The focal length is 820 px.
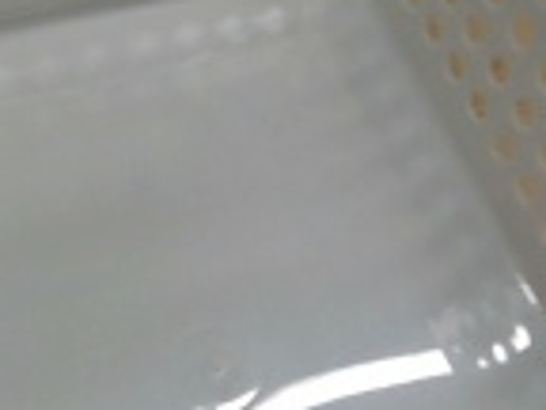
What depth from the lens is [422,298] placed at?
0.764ft

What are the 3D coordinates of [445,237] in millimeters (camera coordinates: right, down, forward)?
(51, 10, 244)

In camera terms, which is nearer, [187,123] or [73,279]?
[73,279]

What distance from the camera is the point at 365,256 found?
238mm

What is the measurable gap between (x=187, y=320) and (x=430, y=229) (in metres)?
0.078

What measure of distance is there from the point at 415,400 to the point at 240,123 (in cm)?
9.9

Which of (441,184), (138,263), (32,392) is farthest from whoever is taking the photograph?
(441,184)

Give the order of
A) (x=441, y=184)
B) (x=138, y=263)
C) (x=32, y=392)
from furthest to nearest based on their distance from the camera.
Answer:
(x=441, y=184), (x=138, y=263), (x=32, y=392)

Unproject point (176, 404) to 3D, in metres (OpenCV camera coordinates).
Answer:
(-0.025, 0.052, 0.209)

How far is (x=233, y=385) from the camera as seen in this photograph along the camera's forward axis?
0.701 feet

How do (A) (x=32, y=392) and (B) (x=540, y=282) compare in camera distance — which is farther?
(B) (x=540, y=282)

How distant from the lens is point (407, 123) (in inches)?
10.39

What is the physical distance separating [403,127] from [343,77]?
26 mm

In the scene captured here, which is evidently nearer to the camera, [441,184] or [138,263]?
[138,263]

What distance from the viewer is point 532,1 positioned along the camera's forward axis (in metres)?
0.213

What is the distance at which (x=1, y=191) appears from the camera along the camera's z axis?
235 mm

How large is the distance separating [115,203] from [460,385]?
11.0 centimetres

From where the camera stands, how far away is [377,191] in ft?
0.818

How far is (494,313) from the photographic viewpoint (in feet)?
0.765

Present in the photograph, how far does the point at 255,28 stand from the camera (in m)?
0.276

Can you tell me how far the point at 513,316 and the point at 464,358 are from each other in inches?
0.82

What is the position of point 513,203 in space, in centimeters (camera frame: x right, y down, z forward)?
(7.0, 0.0, 23.9)

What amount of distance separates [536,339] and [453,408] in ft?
0.111
